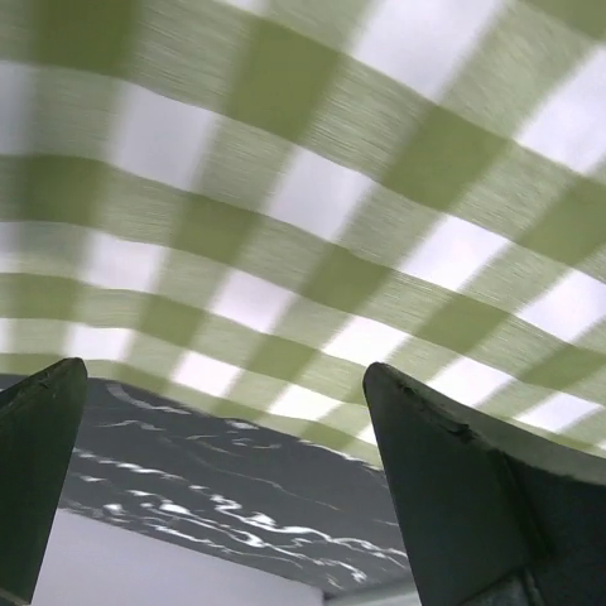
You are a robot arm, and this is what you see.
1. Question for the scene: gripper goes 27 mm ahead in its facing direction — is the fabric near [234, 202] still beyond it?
yes
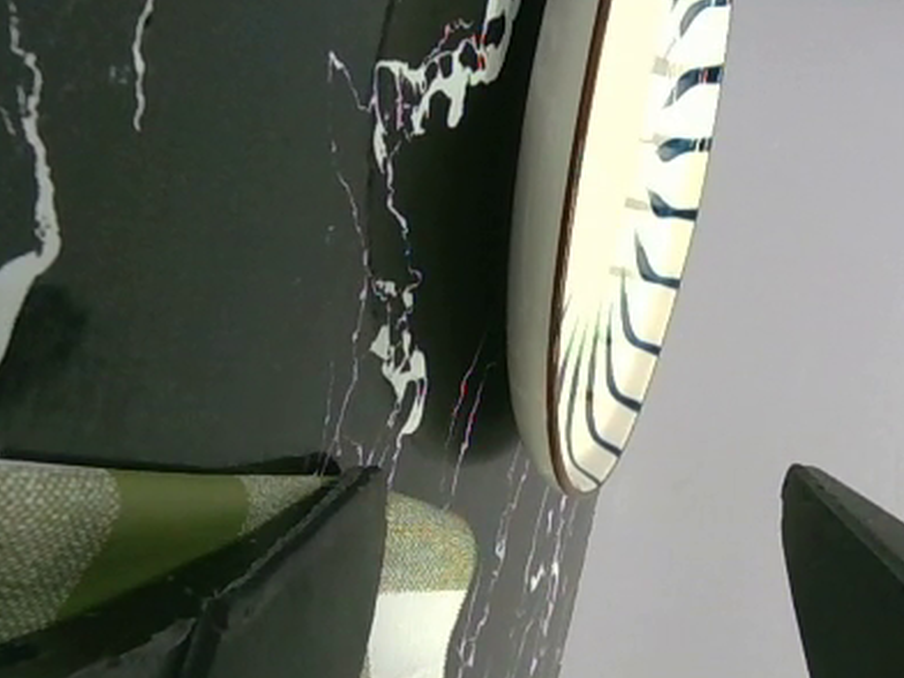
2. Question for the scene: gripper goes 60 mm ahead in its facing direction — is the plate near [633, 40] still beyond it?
yes
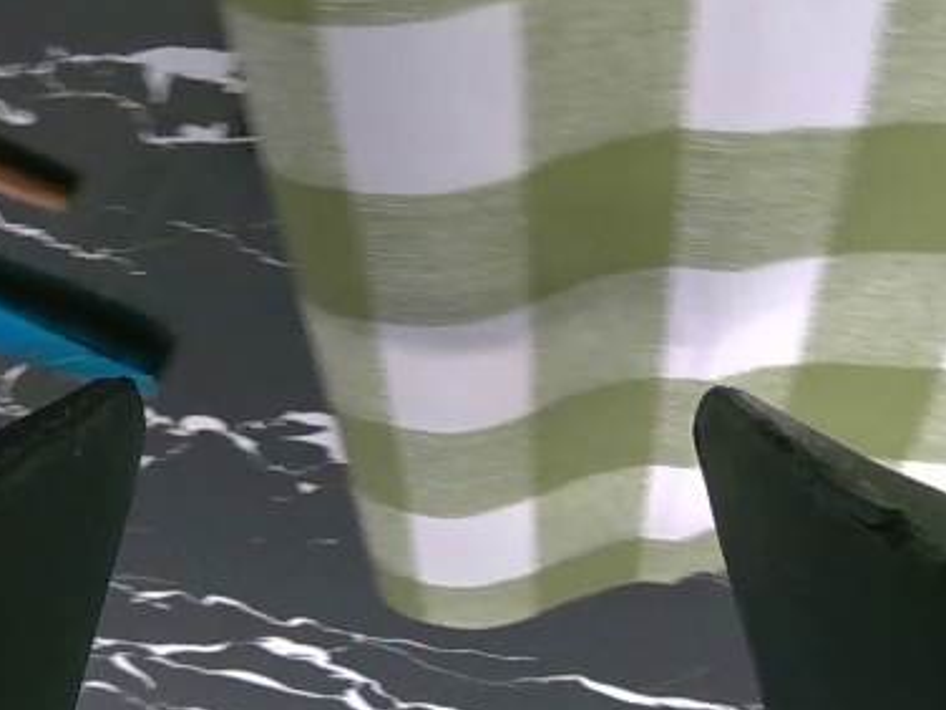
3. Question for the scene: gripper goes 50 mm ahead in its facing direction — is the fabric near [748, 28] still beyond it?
no
